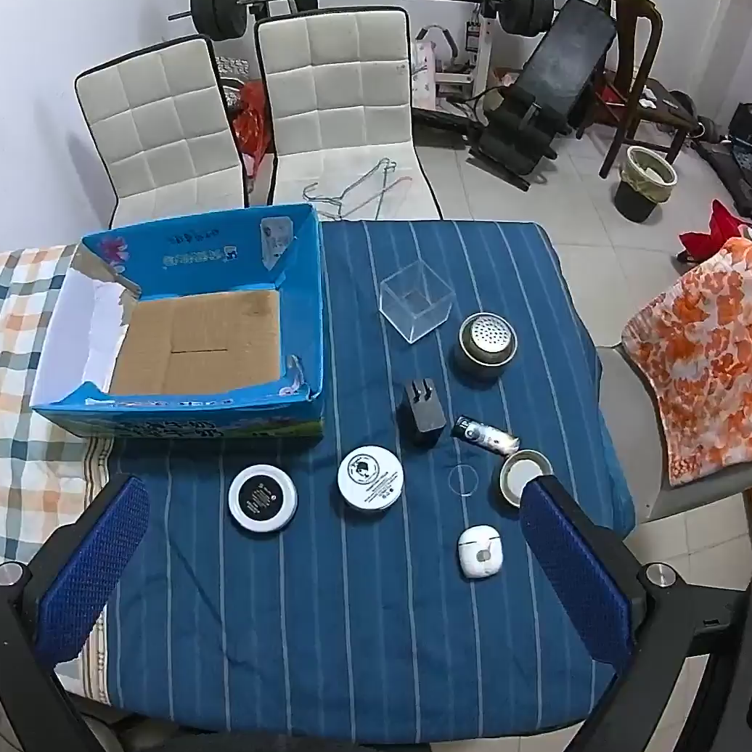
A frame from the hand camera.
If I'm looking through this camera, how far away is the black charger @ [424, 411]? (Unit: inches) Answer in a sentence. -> From where the picture was taken, the black charger @ [424, 411] is about 18 in away.
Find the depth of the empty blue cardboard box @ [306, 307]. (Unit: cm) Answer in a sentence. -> The empty blue cardboard box @ [306, 307] lies at roughly 49 cm from the camera.
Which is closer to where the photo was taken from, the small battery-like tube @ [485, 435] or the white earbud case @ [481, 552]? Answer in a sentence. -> When the small battery-like tube @ [485, 435] and the white earbud case @ [481, 552] are compared by distance to the camera, the closer is the white earbud case.
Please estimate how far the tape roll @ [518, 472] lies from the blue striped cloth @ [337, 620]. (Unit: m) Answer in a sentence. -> Going straight from the tape roll @ [518, 472] to the blue striped cloth @ [337, 620] covers 0.24 m.
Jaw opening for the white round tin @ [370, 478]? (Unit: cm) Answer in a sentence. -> The estimated width of the white round tin @ [370, 478] is 7 cm.
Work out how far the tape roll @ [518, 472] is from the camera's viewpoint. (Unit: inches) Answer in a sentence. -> The range from the camera to the tape roll @ [518, 472] is 17 in.
